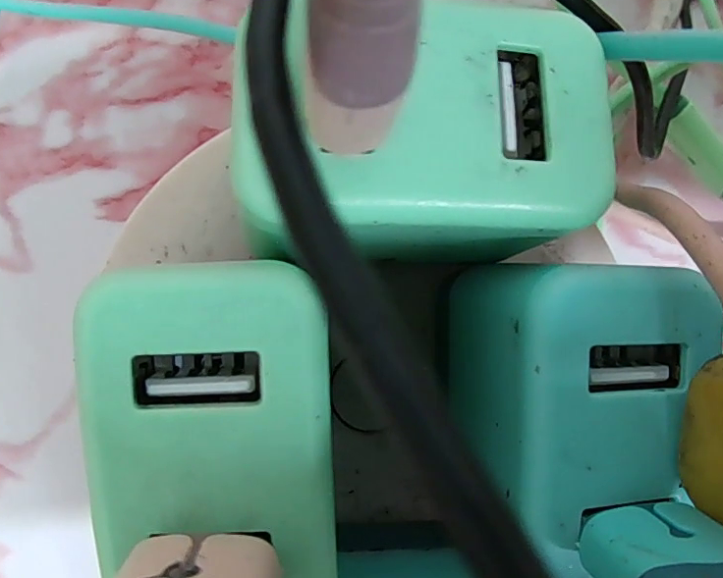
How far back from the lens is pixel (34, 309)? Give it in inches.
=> 5.1
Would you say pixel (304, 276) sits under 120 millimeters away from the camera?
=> Yes.
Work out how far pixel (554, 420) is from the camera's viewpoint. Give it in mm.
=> 68
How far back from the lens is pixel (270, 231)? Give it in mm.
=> 63
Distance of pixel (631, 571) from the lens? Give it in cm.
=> 5.7
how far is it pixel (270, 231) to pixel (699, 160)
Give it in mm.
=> 115
